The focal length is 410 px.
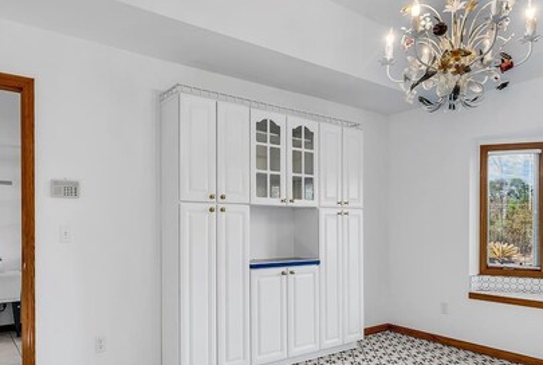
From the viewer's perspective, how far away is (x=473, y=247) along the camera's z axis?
4.35m

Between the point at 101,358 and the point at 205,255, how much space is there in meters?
1.04

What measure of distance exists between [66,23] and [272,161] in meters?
1.82

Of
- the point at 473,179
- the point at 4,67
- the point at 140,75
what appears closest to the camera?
the point at 4,67

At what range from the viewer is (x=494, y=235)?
14.5 ft

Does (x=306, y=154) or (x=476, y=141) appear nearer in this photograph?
(x=306, y=154)

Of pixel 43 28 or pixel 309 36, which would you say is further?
pixel 309 36

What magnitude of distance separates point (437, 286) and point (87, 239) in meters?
3.57

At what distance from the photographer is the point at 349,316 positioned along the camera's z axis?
3918 mm

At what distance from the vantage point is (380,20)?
378 cm

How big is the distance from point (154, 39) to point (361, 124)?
263 centimetres

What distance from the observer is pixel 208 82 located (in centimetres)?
347

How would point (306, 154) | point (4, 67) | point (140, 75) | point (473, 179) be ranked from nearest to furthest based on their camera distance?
point (4, 67) → point (140, 75) → point (306, 154) → point (473, 179)

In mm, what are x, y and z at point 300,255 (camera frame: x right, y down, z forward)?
(270, 711, 3946)

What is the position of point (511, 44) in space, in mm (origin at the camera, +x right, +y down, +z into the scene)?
(1890, -1079, 3628)

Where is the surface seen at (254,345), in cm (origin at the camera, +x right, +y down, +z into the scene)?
(-14, 130, 316)

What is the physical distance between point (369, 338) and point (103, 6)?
156 inches

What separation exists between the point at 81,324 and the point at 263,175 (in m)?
1.80

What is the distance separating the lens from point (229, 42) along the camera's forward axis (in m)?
2.94

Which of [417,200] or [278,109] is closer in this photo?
[278,109]

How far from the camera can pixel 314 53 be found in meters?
3.37

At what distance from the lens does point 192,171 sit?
117 inches

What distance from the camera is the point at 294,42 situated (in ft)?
10.6
